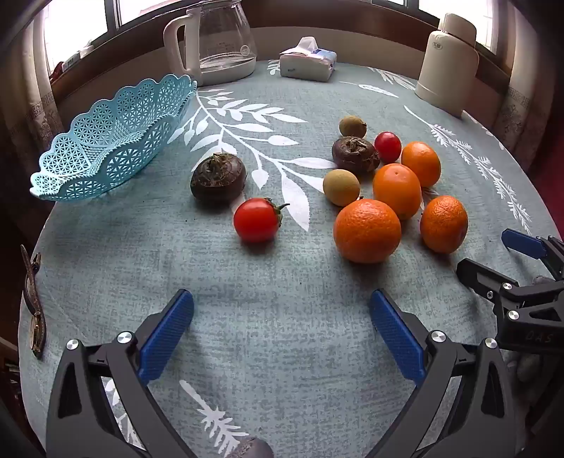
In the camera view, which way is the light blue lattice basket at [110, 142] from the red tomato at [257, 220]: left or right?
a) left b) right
a
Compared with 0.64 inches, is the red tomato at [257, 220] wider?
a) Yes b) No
a
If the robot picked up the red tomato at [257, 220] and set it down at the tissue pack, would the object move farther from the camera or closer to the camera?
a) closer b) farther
b
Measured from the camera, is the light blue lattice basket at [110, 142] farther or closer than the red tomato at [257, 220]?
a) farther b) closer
a
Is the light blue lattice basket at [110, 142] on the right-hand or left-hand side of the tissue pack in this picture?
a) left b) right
a
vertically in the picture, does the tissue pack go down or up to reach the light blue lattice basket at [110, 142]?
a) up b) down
b
